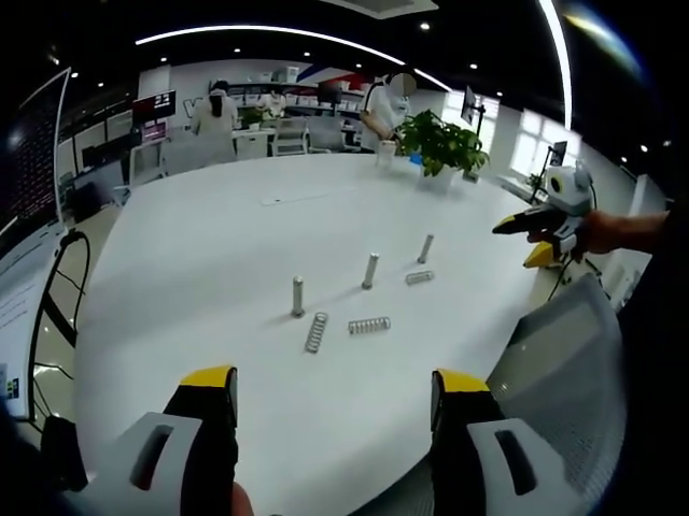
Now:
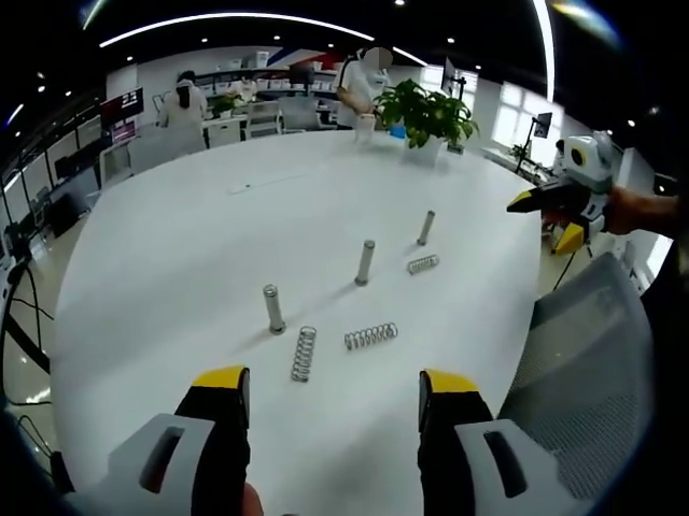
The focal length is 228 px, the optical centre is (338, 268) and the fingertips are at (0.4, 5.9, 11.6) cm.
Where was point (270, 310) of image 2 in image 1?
[295, 296]
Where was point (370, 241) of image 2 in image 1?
[376, 254]
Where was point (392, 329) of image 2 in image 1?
[386, 322]
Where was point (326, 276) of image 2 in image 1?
[338, 278]
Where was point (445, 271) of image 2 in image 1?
[438, 285]
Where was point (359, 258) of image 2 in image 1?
[365, 267]
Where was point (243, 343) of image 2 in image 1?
[267, 322]
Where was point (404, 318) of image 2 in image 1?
[397, 316]
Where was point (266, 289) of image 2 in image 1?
[295, 278]
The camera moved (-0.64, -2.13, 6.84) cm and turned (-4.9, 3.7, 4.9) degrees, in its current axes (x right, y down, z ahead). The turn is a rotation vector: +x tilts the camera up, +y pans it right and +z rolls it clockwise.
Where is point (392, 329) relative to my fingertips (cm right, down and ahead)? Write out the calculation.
Match in image 1: (386, 322)
Lens distortion: small
Corrected for the turn = (386, 322) rotated by (4.9, -3.7, -4.9) degrees = (374, 298)
Disparity in y = 298 - 329 = -31 px
Pixels from centre = 298 - 268 = 30 px
Depth = (focal length * move down - pixels from centre * move ahead) / disparity = (228 * (-2.13) - 30 * 6.84) / (-31) = (-485.64 - 205.2) / (-31) = -690.84 / (-31) = 22.3 cm
Right of the camera ~ 5.5 cm
Down from the camera ~ 6.3 cm
From the fingertips = (right, down, depth) - fingertips = (5.5, 6.3, 22.3) - (0.4, 5.9, 11.6) = (5.1, 0.4, 10.7) cm
Is that point where the fingertips would close? no
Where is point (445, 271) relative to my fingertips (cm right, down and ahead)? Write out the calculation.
Match in image 1: (438, 285)
Lens distortion: small
Corrected for the turn = (438, 285) rotated by (4.9, -3.7, -4.9) degrees = (421, 258)
Disparity in x = 421 - 445 = -24 px
Pixels from centre = 421 - 338 = 83 px
Depth = (focal length * move right - pixels from centre * move ahead) / disparity = (228 * (-0.64) - 83 * 6.84) / (-24) = (-145.92 - 567.72) / (-24) = -713.64 / (-24) = 29.7 cm
Right of the camera ~ 14.9 cm
Down from the camera ~ 0.5 cm
From the fingertips = (right, down, depth) - fingertips = (14.9, 0.5, 29.7) - (0.4, 5.9, 11.6) = (14.5, -5.4, 18.1) cm
Is that point where the fingertips would close? no
